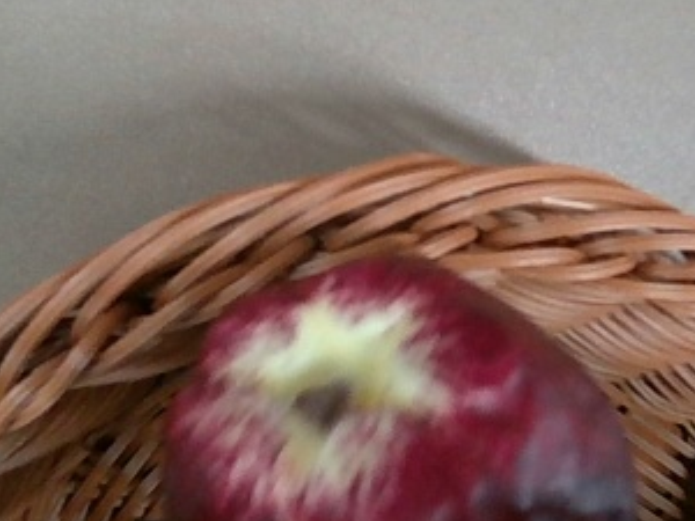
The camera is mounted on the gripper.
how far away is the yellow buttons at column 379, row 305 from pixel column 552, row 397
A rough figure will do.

Not in the image.

Report the depth value at the wicker basket at column 480, row 216. A rough figure will do.

14 cm.

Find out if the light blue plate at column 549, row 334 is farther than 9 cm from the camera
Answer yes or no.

Light blue plate not found.

